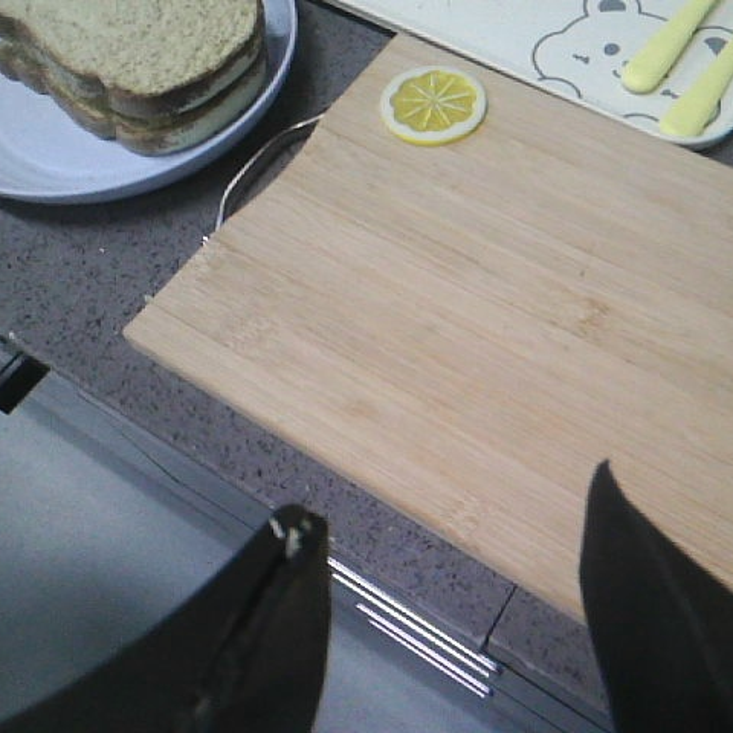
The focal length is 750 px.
In the image, the sideways direction away from the plate at (17, 145) for the gripper is right.
From the camera's view, relative to the light wooden cutting board at (536, 298), the sandwich is on the left.
Along the image's vertical axis, the light wooden cutting board at (536, 298) is displaced from the plate at (17, 145) in this direction: down.
Along the image's vertical axis, the light wooden cutting board at (536, 298) is displaced from the sandwich in this direction: down.
